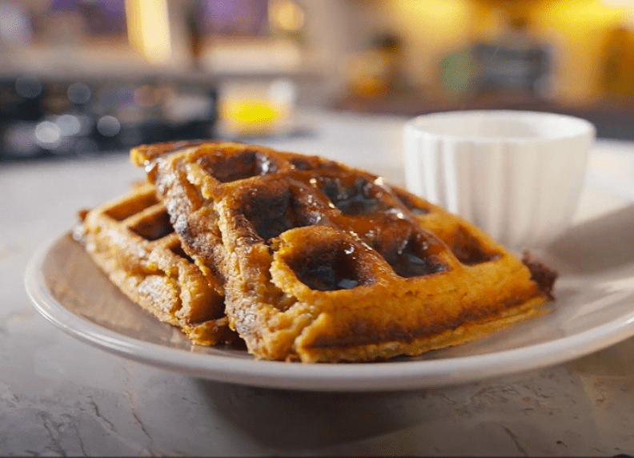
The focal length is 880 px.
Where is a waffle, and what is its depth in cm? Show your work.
Pixel: (336, 255)
Edge pixels: (131, 155), (535, 315)
Span in the image = √((535 - 131)² + (315 - 155)²) = 435 px
True span ≈ 13.0 cm
Distance = focal length · true span / span in the image = 880 · 13.0 / 435 = 26.3 cm
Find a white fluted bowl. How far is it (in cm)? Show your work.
Pixel: (500, 170)
Edge pixels: (406, 152), (582, 184)
Span in the image = √((582 - 406)² + (184 - 152)²) = 179 px
True span ≈ 7.0 cm
Distance = focal length · true span / span in the image = 880 · 7.0 / 179 = 34.4 cm
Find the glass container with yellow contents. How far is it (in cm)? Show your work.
Pixel: (255, 107)
Edge pixels: (220, 115), (294, 98)
Span in the image = √((294 - 220)² + (115 - 98)²) = 76 px
True span ≈ 7.2 cm
Distance = focal length · true span / span in the image = 880 · 7.2 / 76 = 83.4 cm
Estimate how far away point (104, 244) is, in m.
0.31
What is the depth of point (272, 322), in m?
0.24
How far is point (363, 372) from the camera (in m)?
0.21
